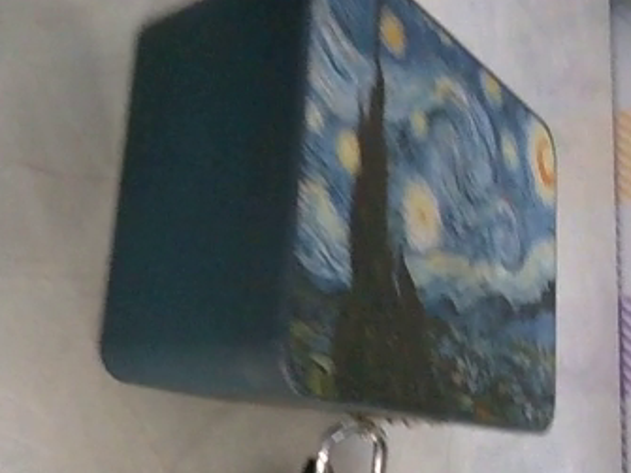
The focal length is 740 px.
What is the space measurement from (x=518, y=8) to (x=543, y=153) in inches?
9.76

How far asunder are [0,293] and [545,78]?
1.505 ft

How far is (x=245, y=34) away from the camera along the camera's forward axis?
210mm

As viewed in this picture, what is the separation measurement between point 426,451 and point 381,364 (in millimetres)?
184

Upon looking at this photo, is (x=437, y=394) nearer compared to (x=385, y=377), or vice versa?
(x=385, y=377)

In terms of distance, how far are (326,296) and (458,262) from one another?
7.4cm

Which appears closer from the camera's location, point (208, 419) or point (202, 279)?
point (202, 279)

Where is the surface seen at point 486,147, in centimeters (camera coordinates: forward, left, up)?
(27.4, -5.9, 3.1)

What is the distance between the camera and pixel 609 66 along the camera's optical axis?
0.69 meters

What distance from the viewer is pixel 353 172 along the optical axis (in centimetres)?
20.3

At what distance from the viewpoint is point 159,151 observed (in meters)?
0.22

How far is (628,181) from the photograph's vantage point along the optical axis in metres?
0.72

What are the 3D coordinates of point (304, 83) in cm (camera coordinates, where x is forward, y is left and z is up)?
(19.1, 0.3, 3.8)

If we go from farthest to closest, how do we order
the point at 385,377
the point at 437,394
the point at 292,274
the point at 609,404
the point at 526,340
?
the point at 609,404 → the point at 526,340 → the point at 437,394 → the point at 385,377 → the point at 292,274

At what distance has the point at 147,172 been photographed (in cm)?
22.3

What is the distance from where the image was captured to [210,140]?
208 mm

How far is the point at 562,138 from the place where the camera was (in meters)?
0.58

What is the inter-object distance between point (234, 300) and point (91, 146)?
78 mm

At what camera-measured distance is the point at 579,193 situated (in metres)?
0.59

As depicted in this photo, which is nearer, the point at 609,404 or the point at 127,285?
the point at 127,285

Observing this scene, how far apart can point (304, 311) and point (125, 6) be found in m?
0.13

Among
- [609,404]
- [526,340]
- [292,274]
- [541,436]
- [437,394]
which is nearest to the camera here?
[292,274]

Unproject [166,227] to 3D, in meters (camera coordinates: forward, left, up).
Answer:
(0.210, 0.043, 0.003)
